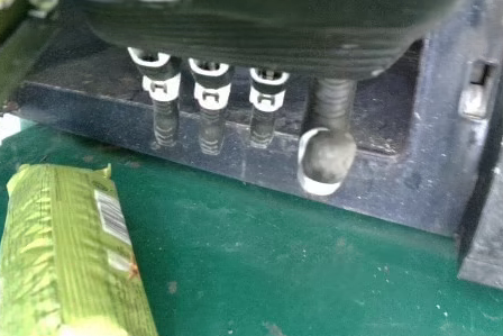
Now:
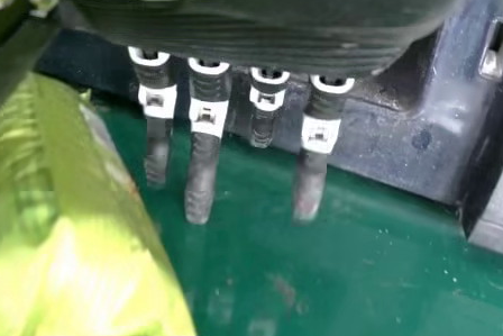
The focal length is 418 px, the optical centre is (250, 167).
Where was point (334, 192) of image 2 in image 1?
[337, 231]
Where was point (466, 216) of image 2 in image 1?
[461, 249]
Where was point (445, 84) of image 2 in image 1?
[429, 128]
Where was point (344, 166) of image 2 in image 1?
[345, 207]
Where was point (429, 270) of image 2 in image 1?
[418, 308]
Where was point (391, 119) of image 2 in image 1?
[382, 163]
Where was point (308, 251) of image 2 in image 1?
[303, 298]
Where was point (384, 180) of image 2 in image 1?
[383, 217]
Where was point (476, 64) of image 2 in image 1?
[457, 106]
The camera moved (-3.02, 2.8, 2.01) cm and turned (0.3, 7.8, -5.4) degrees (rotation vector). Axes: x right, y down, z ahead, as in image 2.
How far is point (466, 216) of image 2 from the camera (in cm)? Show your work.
Match in image 1: (461, 249)
Lens distortion: too large to triangulate
Depth by eye ≈ 18.7 cm
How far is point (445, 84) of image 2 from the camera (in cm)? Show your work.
Match in image 1: (429, 128)
Lens distortion: too large to triangulate
Depth by eye ≈ 18.4 cm
